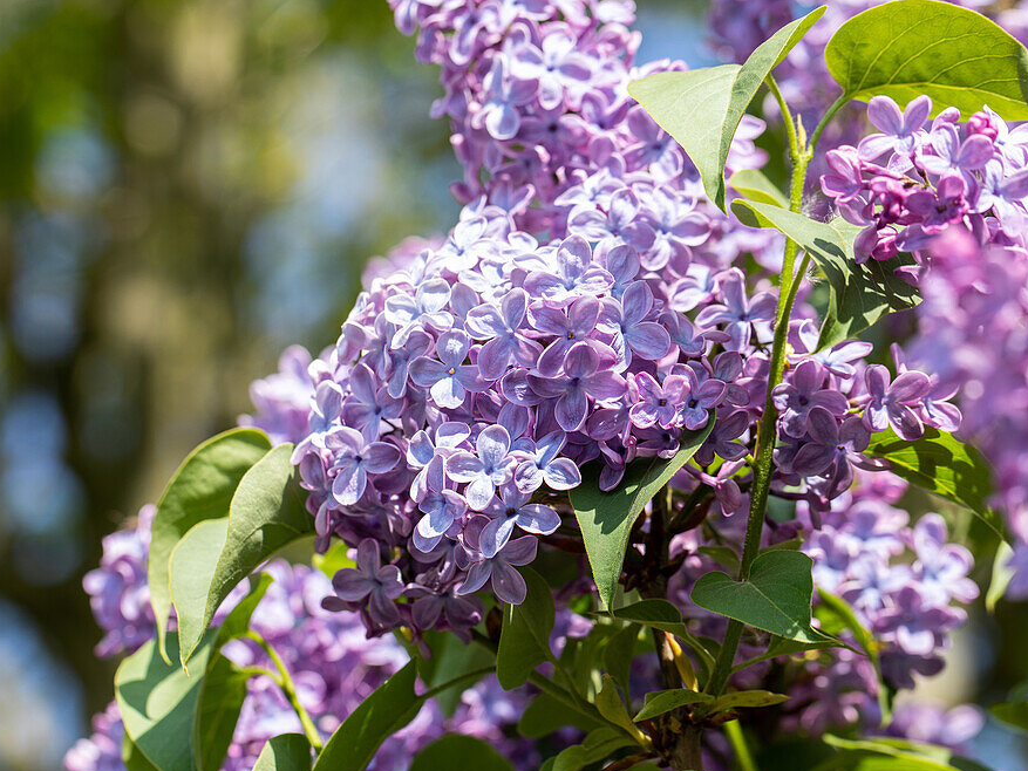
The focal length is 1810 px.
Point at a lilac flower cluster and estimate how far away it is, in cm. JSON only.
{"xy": [266, 707], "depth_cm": 48.0}
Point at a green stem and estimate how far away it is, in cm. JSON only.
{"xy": [773, 382], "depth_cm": 38.0}
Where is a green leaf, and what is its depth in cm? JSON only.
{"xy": [939, 61], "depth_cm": 40.1}
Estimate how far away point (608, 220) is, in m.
0.401
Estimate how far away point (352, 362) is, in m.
0.401
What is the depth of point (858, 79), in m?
0.408
